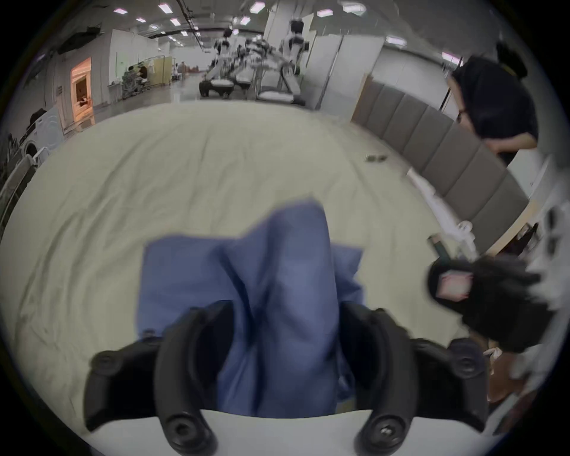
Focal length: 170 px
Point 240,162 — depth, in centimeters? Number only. 27.8
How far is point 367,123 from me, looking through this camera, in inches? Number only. 32.4
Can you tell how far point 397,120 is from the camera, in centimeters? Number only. 64.1
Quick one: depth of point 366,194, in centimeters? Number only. 33.1
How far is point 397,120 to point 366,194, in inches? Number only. 28.5
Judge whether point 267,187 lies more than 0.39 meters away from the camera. no
